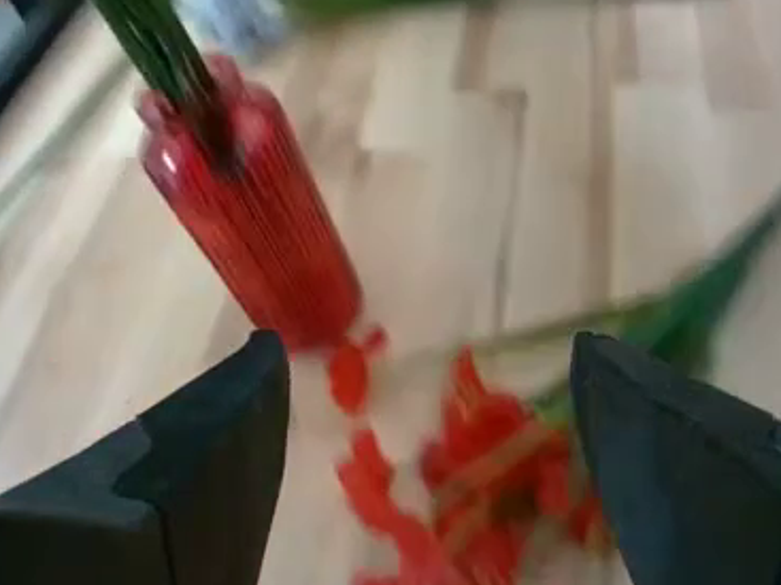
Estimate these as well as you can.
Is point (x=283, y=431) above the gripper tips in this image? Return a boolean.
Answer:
false
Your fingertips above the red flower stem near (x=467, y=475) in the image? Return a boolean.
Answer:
true
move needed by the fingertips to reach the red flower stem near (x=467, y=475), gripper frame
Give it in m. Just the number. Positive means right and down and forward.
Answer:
[0.020, 0.089, 0.083]
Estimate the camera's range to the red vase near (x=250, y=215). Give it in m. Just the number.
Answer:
0.237
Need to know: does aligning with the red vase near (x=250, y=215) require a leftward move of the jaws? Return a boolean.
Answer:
true
